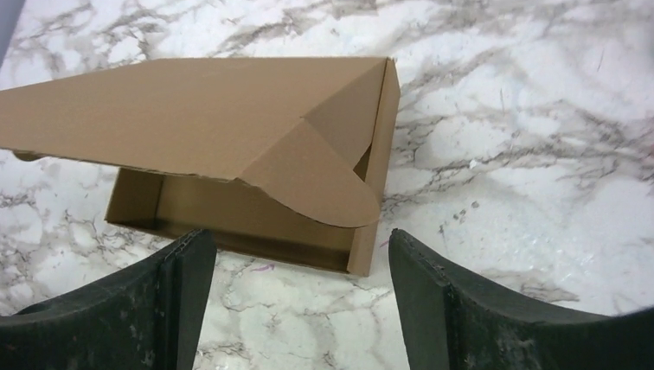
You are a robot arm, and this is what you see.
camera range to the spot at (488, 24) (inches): 14.4
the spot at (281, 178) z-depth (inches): 5.6
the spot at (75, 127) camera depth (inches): 7.2
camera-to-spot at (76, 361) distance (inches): 2.4
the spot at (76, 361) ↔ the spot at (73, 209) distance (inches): 19.3
